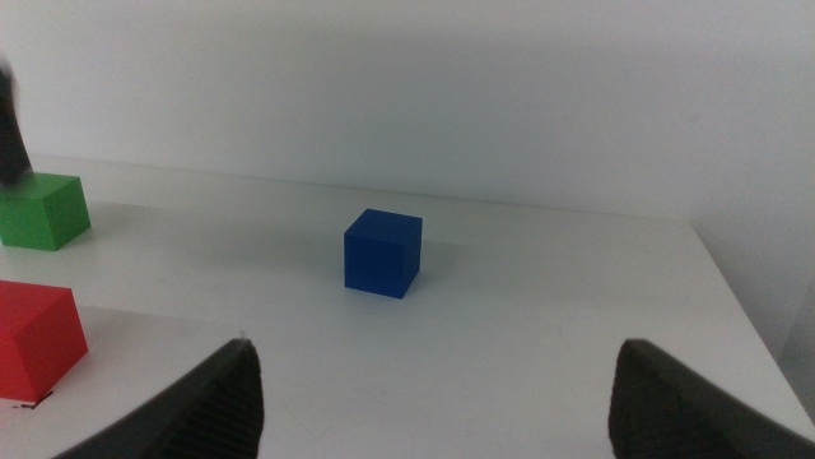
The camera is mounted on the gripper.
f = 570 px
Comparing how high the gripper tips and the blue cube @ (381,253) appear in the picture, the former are lower.
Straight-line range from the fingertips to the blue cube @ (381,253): 33.0 centimeters.
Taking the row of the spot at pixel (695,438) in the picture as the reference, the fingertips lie above it.
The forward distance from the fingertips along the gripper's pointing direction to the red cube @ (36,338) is 19.4 centimeters.
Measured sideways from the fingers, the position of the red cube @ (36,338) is 22.5 centimeters to the left.
